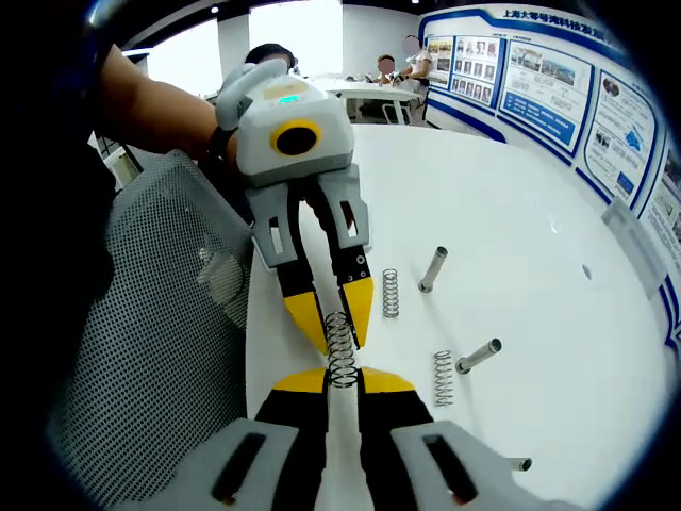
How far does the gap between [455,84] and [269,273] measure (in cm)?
376.5

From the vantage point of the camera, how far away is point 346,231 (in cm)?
14.7

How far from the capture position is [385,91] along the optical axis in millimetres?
1584

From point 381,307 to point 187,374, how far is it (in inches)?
7.71

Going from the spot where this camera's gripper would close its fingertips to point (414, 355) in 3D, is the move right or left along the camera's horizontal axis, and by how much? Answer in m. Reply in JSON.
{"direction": "right", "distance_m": 0.060}

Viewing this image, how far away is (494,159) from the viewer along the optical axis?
0.536m

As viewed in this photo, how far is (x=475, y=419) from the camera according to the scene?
0.460 feet

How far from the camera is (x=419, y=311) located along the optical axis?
217 millimetres

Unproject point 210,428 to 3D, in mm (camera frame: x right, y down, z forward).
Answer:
(-119, 147, 131)

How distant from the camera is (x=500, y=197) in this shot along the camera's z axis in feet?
1.237

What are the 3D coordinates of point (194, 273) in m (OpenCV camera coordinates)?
(-0.152, 0.010, 0.192)

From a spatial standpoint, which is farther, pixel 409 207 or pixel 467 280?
pixel 409 207

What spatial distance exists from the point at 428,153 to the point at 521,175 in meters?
0.332

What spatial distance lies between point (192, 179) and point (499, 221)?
461 mm

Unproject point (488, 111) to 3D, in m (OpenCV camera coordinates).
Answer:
(1.790, -1.883, 1.874)

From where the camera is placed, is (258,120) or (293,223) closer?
(258,120)

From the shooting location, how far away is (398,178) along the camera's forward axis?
0.392 m

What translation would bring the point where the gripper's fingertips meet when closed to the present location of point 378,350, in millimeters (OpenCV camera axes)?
(26, 18, 66)

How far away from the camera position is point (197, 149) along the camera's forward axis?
0.195 metres

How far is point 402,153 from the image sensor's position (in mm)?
474

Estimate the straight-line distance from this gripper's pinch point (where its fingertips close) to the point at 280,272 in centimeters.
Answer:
7.4

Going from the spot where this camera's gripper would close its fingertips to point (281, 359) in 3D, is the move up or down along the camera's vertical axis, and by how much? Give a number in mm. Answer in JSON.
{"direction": "down", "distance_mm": 25}

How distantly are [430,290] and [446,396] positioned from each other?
0.115 metres

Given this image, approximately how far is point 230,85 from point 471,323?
0.289m

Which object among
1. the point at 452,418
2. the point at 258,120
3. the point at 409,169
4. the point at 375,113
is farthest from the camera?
the point at 375,113

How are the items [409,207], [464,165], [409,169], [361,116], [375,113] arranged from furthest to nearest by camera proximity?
[361,116]
[375,113]
[464,165]
[409,169]
[409,207]

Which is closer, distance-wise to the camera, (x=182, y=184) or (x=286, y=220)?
(x=286, y=220)
